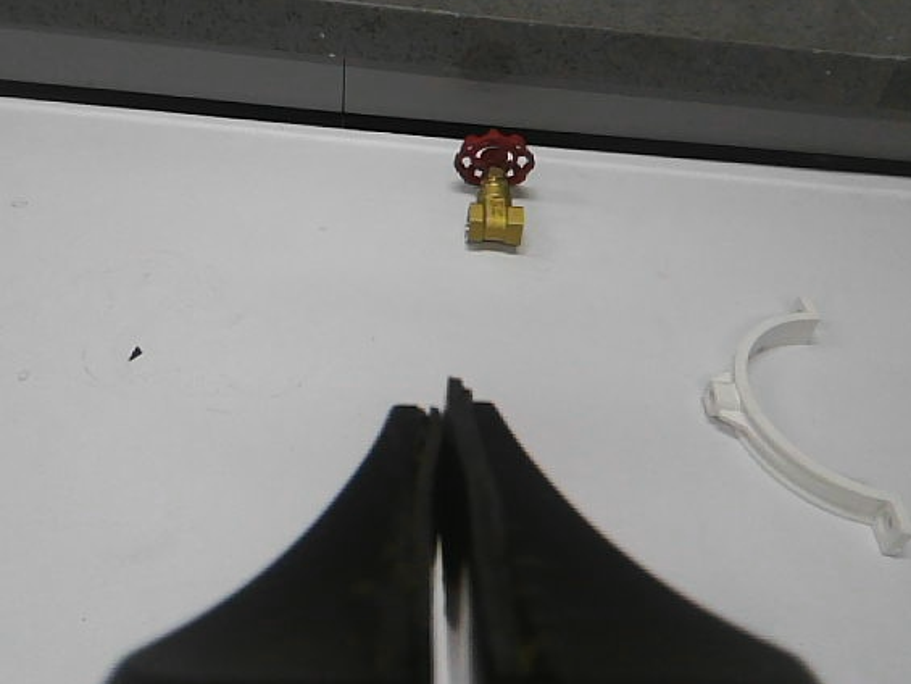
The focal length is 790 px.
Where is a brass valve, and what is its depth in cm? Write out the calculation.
Position in the image: (494, 160)
Opposite edges: (487, 241), (498, 132)
Apparent size = sqrt((498 - 487)**2 + (241 - 132)**2) = 110 px
True size ~ 7.1 cm
Distance = focal length * true size / apparent size = 790 * 7.1 / 110 = 51.0 cm
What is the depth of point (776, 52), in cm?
51.9
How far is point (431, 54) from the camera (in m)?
0.537
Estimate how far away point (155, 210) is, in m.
0.491
